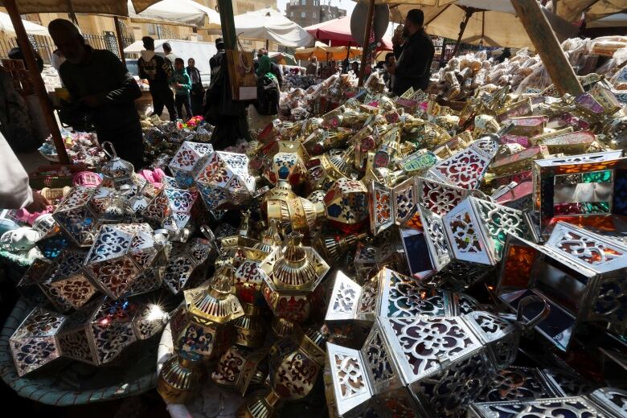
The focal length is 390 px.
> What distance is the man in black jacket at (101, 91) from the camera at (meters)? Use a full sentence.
Along the camera's viewing axis, the man in black jacket at (101, 91) is 2.377 meters out.
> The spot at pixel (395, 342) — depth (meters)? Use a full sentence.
The spot at pixel (395, 342) is at a depth of 0.748 meters.
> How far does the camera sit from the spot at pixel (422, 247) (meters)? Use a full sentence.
From the lens, the spot at pixel (422, 247) is about 0.956 meters away.
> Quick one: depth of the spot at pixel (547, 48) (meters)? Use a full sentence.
Looking through the camera, the spot at pixel (547, 48) is about 2.006 meters away.
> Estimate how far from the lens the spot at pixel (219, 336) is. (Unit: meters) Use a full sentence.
The camera sees the spot at pixel (219, 336) at a depth of 1.030 meters.
